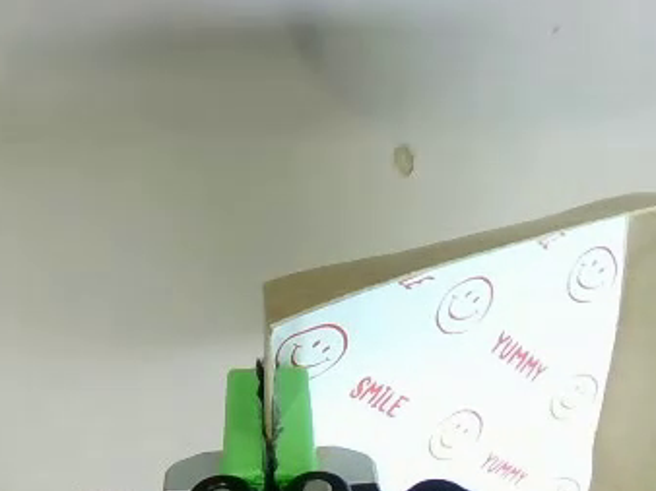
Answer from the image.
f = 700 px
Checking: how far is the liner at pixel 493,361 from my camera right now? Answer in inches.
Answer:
7.1 inches
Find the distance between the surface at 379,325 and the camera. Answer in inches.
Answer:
6.4 inches
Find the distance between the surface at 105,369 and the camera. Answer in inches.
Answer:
13.3 inches
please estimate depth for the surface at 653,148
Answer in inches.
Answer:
15.0 inches
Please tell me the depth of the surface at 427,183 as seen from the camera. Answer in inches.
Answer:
13.6 inches
